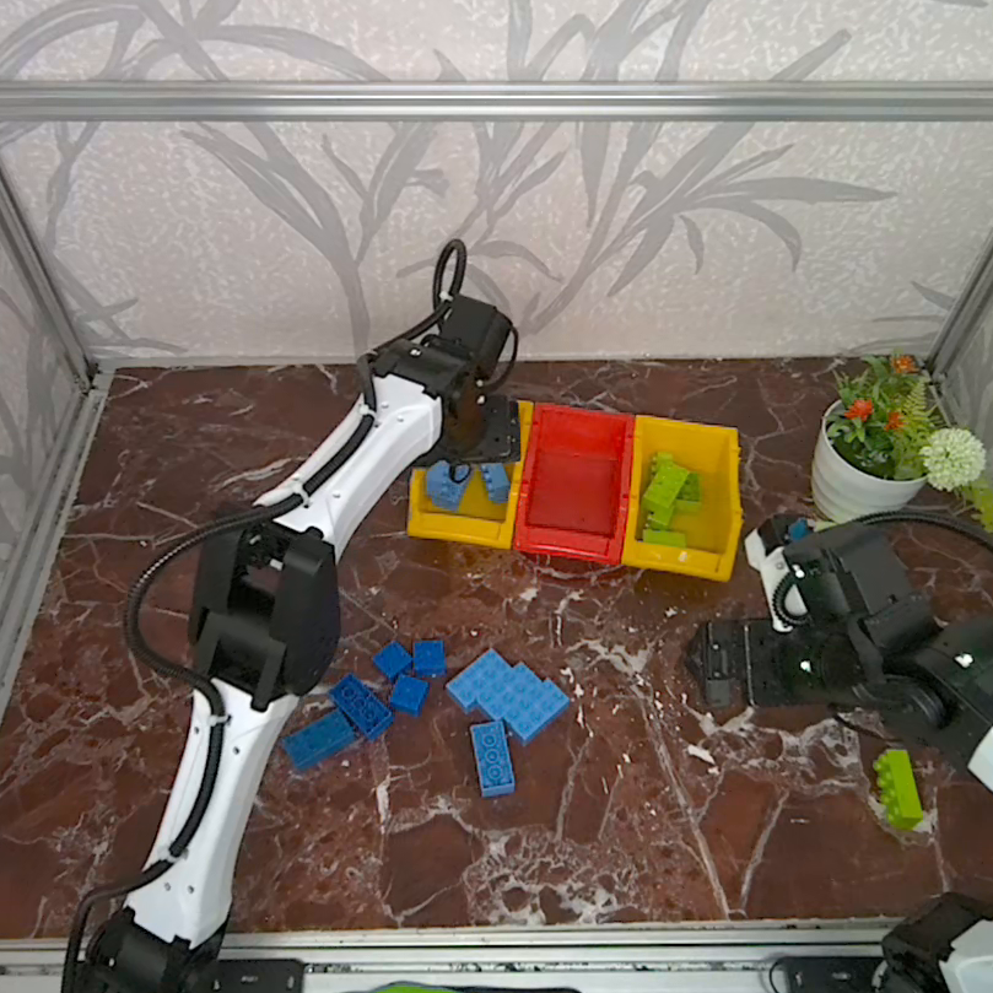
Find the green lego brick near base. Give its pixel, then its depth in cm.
(896, 782), 84.6 cm
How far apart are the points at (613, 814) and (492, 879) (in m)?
0.13
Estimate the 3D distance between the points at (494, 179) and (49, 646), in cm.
71.8
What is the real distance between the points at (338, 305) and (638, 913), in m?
0.80
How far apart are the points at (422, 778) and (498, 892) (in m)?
0.13
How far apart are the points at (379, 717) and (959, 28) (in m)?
0.91
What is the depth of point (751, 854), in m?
0.83
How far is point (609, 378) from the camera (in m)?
1.22
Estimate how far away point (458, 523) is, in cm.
102.9
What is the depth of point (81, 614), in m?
0.99
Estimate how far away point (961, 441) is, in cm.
93.7
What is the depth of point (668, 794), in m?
0.87
